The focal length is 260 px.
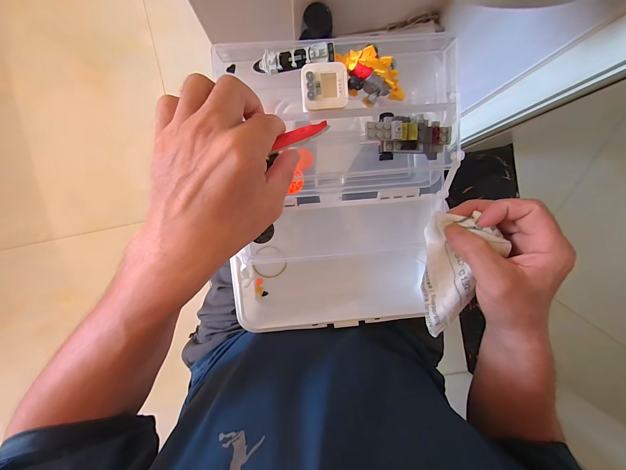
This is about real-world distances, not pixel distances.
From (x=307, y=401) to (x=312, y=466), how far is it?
0.173 feet

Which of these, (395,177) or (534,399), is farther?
(395,177)

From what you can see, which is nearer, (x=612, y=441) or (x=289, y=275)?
(x=289, y=275)

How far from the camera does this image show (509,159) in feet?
2.793

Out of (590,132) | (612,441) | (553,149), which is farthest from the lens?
(553,149)

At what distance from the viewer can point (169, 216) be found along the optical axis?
0.177m

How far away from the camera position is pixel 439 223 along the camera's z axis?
26.9cm

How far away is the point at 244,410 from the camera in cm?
22.4

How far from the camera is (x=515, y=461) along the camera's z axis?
24.0cm

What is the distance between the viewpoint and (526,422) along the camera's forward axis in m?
0.278

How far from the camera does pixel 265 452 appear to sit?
0.185 m

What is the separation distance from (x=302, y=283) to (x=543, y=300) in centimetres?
27.1

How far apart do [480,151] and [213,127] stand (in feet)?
3.269

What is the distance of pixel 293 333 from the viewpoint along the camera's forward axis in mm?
335

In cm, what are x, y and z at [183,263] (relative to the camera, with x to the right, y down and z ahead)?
(-8.8, 1.9, 17.9)

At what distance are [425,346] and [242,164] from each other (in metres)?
0.407

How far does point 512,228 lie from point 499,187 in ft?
2.472

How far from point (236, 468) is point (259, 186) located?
19.2 centimetres

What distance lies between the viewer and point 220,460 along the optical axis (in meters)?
0.185

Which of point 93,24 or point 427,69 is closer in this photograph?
point 427,69

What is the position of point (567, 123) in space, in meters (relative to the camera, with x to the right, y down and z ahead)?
(0.926, -0.406, 0.961)

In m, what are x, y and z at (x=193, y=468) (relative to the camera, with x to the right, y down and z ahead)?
(-0.084, 0.164, 0.185)

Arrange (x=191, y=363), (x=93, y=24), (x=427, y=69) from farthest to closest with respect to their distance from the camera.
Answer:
(x=93, y=24)
(x=191, y=363)
(x=427, y=69)
